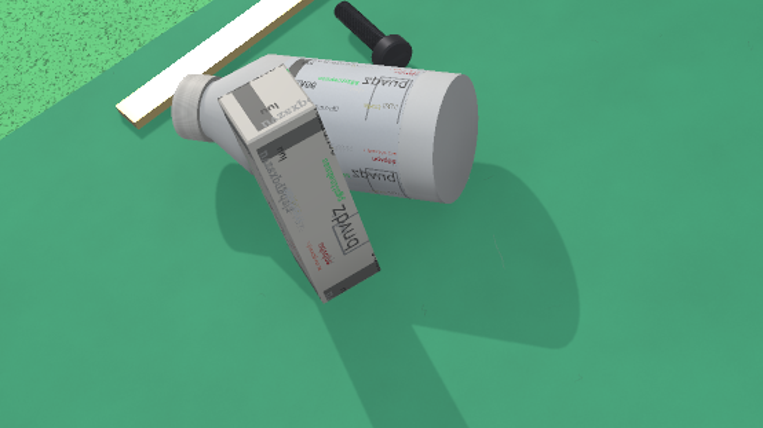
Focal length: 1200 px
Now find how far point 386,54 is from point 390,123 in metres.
0.085 m.
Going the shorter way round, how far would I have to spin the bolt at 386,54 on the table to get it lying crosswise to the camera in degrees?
56 deg.
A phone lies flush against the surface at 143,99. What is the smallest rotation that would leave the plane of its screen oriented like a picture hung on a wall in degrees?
90 deg.
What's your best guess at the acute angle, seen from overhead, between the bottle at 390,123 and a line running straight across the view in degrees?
20 deg.
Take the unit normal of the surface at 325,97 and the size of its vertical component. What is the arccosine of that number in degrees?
15 deg.
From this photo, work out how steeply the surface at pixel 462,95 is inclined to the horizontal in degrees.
90 deg.
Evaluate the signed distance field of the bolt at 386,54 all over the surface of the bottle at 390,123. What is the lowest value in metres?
0.026 m.
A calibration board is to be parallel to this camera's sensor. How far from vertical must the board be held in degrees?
50 deg.
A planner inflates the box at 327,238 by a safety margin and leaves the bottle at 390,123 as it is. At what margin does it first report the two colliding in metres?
0.007 m.
